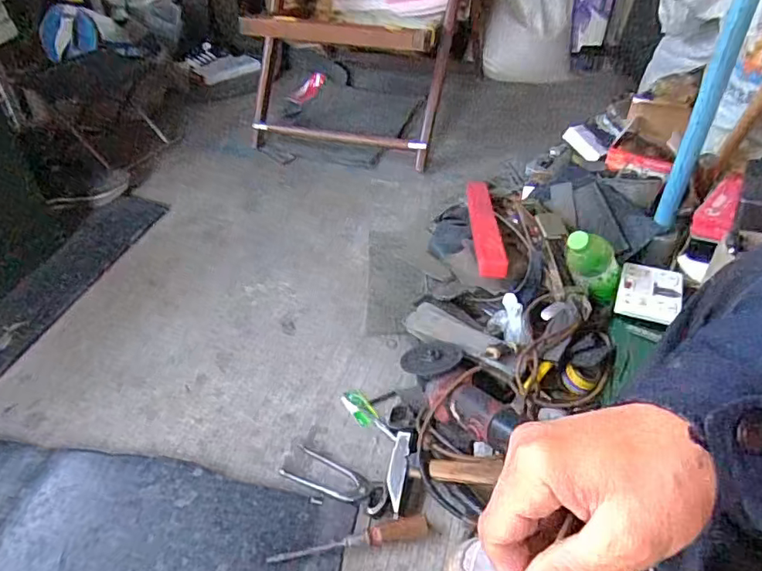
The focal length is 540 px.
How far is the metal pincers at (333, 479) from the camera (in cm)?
73.9
